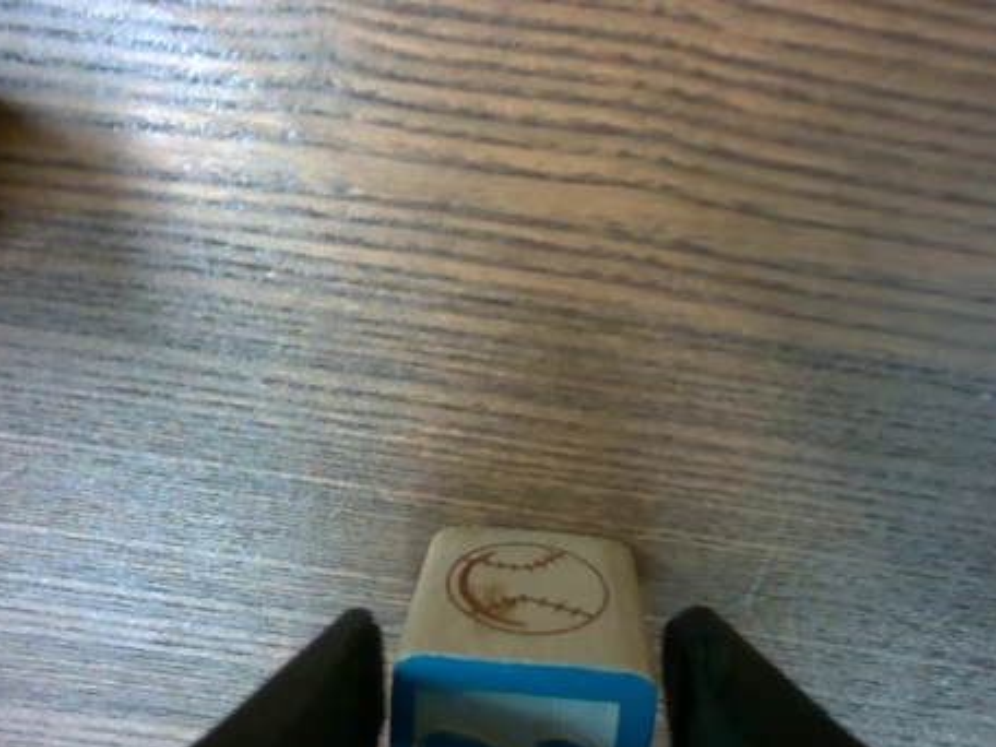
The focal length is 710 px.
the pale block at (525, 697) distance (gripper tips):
0.017 m
